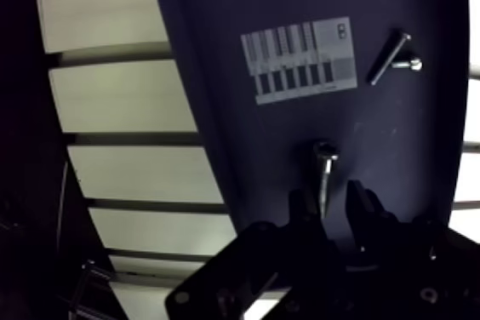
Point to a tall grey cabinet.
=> not in the image
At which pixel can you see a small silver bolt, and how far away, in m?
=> (x=409, y=65), 0.143m
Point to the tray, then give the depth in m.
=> (x=409, y=145), 0.175m
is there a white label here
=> yes
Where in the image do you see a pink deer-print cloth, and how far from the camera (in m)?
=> not in view
